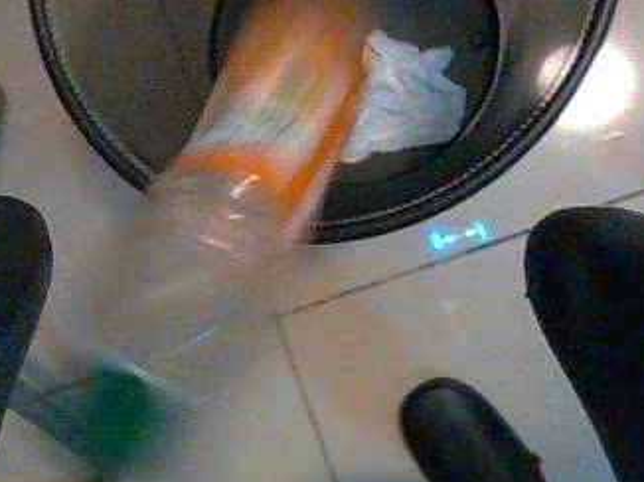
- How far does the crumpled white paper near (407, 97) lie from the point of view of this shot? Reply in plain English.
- The crumpled white paper near (407, 97) has a depth from the camera of 57.8 cm.
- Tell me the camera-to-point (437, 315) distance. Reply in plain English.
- Seen from the camera, point (437, 315) lies at a depth of 61.3 cm.
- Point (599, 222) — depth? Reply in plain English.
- Point (599, 222) appears at a camera distance of 9.6 cm.
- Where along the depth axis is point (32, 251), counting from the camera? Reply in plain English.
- Point (32, 251) sits 9.2 cm from the camera.
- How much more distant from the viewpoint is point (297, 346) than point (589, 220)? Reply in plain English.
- Depth-wise, point (297, 346) exceeds point (589, 220) by 53.3 cm.
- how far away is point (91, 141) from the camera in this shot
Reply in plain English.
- Along the camera's viewing axis, point (91, 141) is 34.0 cm out.
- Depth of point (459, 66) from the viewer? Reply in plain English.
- The camera sees point (459, 66) at a depth of 58.6 cm.
